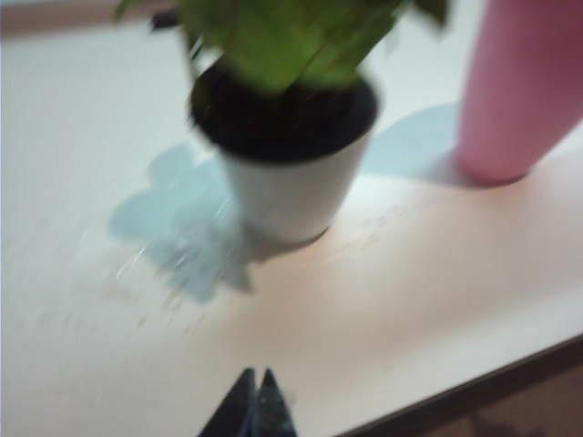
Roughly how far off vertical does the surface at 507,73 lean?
about 12 deg
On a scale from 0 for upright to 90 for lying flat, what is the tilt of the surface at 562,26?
about 11 deg
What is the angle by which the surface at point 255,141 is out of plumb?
about 85 deg
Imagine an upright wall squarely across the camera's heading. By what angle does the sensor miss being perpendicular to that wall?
about 38 deg
